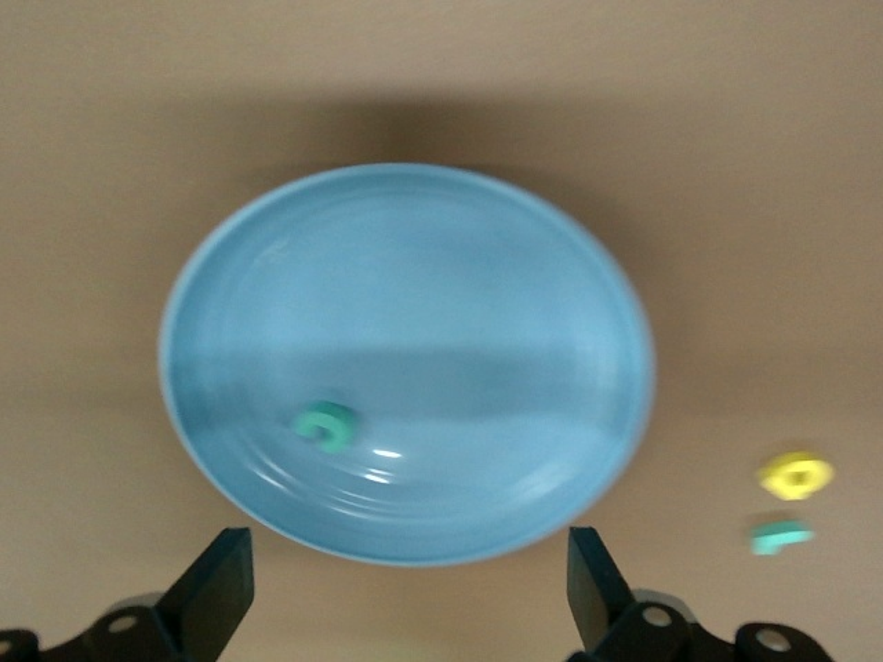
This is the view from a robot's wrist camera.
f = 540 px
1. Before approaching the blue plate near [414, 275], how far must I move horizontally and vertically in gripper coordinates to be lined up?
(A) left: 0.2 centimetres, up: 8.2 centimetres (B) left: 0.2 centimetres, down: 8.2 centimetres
(A)
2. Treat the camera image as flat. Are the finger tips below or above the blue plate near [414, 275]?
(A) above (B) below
(B)
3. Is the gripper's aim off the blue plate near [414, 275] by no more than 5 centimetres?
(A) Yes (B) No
(B)
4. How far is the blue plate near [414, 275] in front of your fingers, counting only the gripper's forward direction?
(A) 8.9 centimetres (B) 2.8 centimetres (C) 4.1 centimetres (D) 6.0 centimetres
(D)
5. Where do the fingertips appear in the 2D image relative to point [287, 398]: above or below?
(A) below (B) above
(A)
